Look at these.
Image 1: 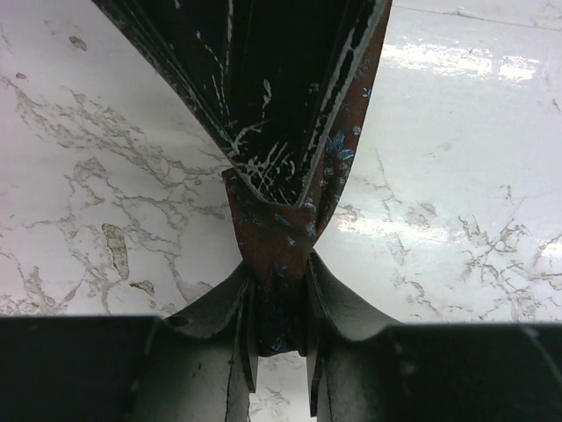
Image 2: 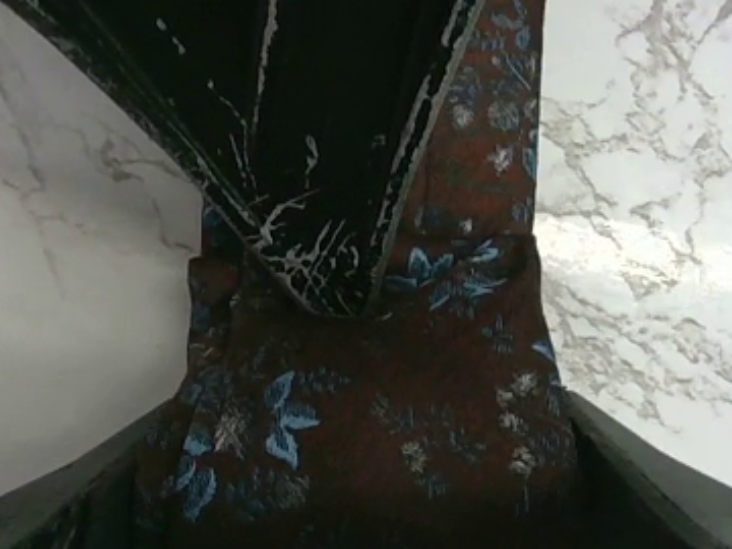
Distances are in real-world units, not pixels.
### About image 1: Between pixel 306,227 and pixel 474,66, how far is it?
Roughly 0.091 metres in a straight line.

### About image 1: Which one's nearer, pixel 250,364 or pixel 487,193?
Pixel 250,364 is closer to the camera.

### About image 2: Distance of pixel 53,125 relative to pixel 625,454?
About 0.124 metres, straight-line.

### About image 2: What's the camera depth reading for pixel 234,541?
The depth is 0.113 metres.

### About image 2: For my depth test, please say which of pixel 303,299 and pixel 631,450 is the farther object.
Pixel 303,299 is further.

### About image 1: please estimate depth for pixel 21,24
Approximately 0.132 metres.

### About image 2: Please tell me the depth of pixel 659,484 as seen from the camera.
Approximately 0.097 metres.

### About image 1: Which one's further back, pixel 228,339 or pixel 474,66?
I think pixel 474,66.

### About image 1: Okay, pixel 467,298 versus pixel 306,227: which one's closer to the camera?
Pixel 306,227, by the look of it.

